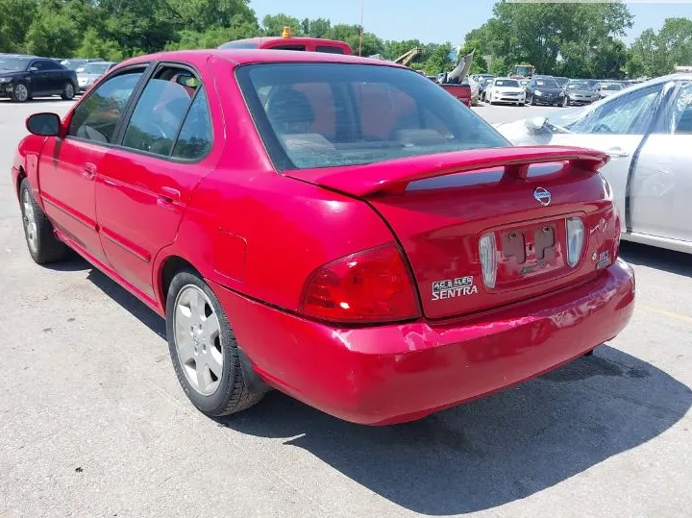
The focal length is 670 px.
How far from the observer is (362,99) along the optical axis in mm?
3185

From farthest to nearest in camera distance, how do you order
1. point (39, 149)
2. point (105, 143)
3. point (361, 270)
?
point (39, 149)
point (105, 143)
point (361, 270)

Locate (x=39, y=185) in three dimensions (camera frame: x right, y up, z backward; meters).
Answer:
(-2.22, 0.53, -4.79)

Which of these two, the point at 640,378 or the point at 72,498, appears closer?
the point at 72,498

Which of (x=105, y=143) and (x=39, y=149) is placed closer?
(x=105, y=143)

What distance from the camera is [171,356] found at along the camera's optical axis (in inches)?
128

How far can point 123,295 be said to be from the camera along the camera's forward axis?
15.2 ft

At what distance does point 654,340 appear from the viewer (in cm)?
411

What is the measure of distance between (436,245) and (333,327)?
449 mm

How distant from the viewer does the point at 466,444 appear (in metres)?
2.91

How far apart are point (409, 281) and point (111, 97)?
263 centimetres

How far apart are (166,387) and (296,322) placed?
1.32m

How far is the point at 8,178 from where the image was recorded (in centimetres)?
904

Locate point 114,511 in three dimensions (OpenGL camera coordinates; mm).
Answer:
(-838, -916, -2407)

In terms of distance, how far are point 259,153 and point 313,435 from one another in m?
1.25

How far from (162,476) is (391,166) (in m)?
1.50

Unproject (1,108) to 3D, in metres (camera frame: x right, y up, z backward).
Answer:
(-10.89, 4.77, -20.87)

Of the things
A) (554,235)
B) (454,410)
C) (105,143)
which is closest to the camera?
(554,235)

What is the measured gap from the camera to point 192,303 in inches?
118

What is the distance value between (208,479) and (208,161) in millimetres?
1306

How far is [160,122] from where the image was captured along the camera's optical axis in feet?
11.0

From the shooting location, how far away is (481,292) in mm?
2429

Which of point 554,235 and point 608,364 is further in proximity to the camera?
point 608,364
